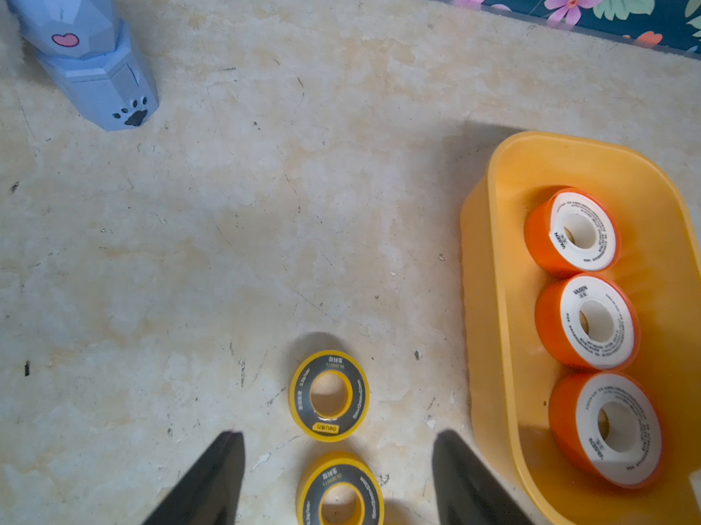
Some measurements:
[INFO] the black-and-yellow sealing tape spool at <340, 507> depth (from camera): 8.4 in
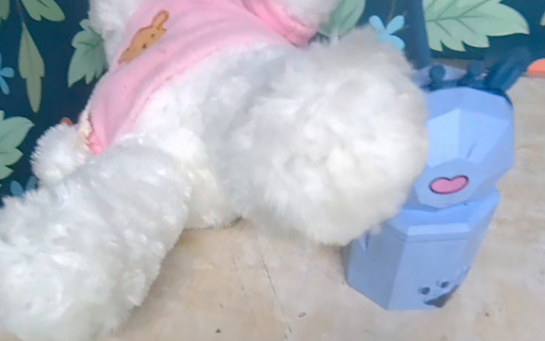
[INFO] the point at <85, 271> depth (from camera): 6.6 in
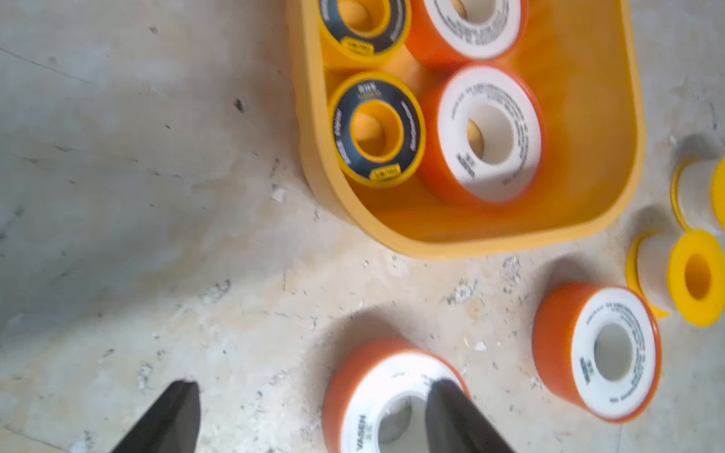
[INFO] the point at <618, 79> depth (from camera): 7.5 in
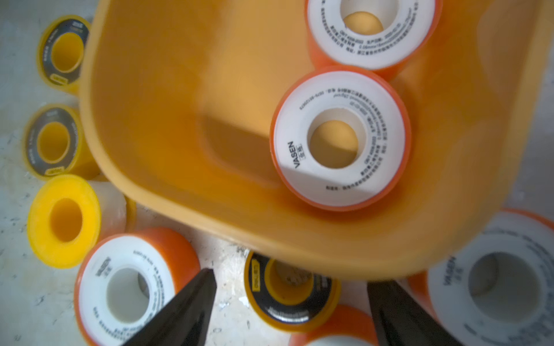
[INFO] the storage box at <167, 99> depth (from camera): 4.5 in
